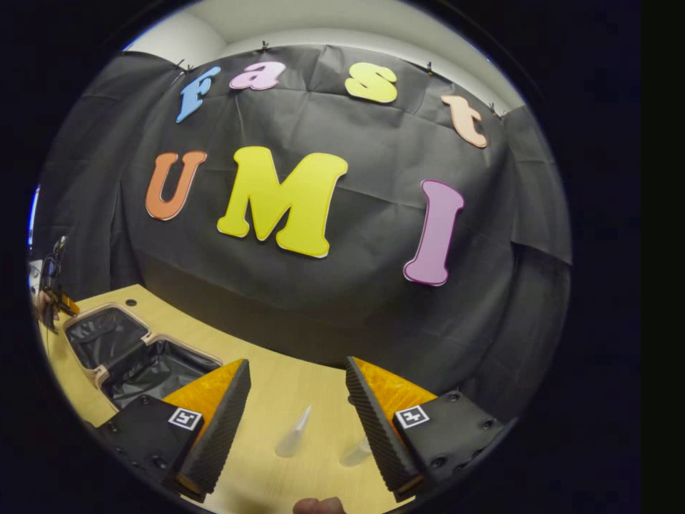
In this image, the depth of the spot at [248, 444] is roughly 289 mm.
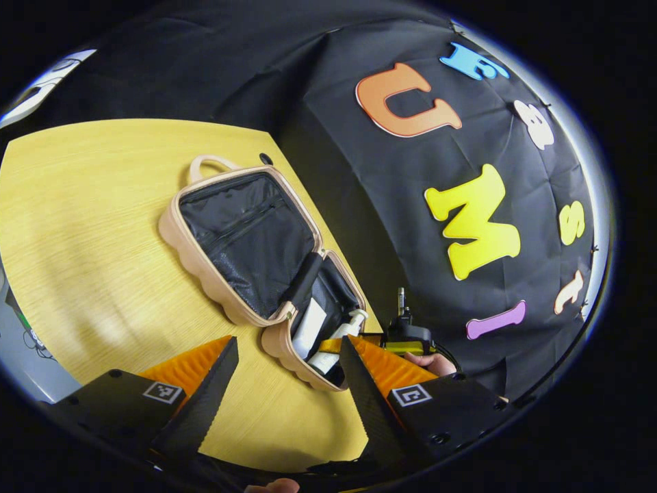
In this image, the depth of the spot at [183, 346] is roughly 175 mm.
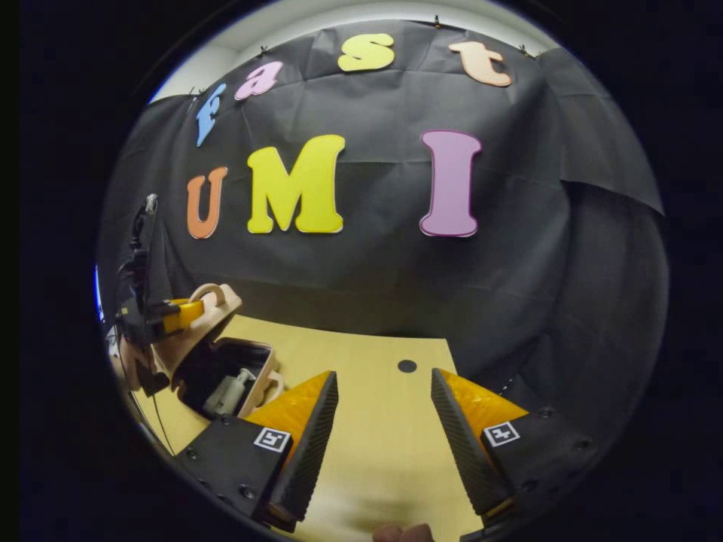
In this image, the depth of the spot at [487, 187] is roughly 628 mm.
